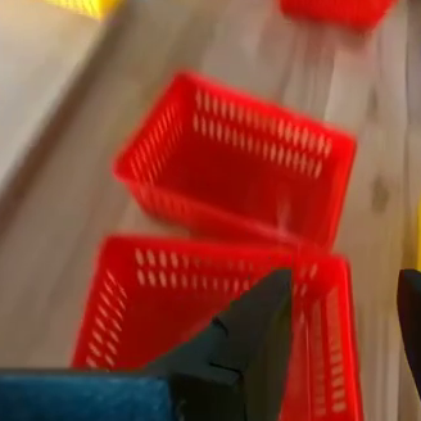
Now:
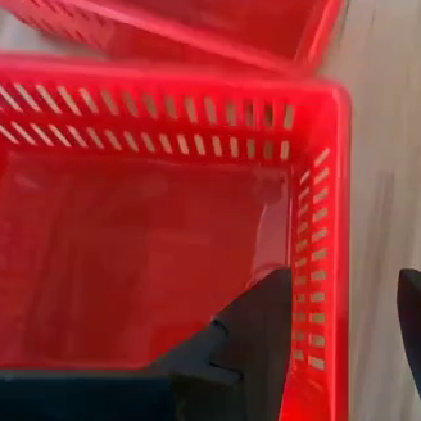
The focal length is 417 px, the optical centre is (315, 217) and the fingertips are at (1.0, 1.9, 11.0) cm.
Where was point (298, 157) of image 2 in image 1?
[317, 293]
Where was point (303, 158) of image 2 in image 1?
[321, 294]
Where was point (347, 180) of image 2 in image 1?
[351, 306]
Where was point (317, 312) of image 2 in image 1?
[337, 378]
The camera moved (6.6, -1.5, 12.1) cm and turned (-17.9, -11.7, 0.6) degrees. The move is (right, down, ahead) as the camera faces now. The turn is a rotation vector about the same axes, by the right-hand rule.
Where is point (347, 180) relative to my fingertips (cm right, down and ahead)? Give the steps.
Same point in image 1: (351, 306)
Lens distortion: small
With the camera's turn undone = (351, 306) rotated by (17.9, 11.7, -0.6) degrees = (439, 174)
Disparity in x = 439 - 347 = 92 px
Pixels from centre = 439 - 315 = 124 px
Depth = (focal length × move right - pixels from centre × move ahead) / disparity = (417 × 6.6 - 124 × 12.1) / 92 = (2752.2 - 1500.4) / 92 = 1251.8 / 92 = 13.6 cm
Right of the camera = (x - centre x) × depth / focal length = (347 - 315) × 13.6 / 417 = 1.0 cm
Down from the camera = (y - centre y) × depth / focal length = (180 - 217) × 13.6 / 417 = -1.2 cm
From the fingertips = (right, down, depth) - fingertips = (1.0, -1.2, 13.6) - (1.0, 1.9, 11.0) = (0.0, -3.1, 2.6) cm
Between the fingers? no
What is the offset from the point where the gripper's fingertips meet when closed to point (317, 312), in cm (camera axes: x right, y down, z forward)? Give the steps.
Same point in image 1: (337, 378)
Lens distortion: small
With the camera's turn undone = (337, 378) rotated by (17.9, 11.7, -0.6) degrees = (422, 242)
Disparity in x = 422 - 317 = 105 px
Pixels from centre = 422 - 315 = 107 px
Depth = (focal length × move right - pixels from centre × move ahead) / disparity = (417 × 6.6 - 107 × 12.1) / 105 = (2752.2 - 1294.7) / 105 = 1457.5 / 105 = 13.9 cm
Right of the camera = (x - centre x) × depth / focal length = (317 - 315) × 13.9 / 417 = 0.1 cm
Down from the camera = (y - centre y) × depth / focal length = (312 - 217) × 13.9 / 417 = 3.2 cm
From the fingertips = (right, down, depth) - fingertips = (0.1, 3.2, 13.9) - (1.0, 1.9, 11.0) = (-0.9, 1.3, 2.9) cm
Between the fingers? no
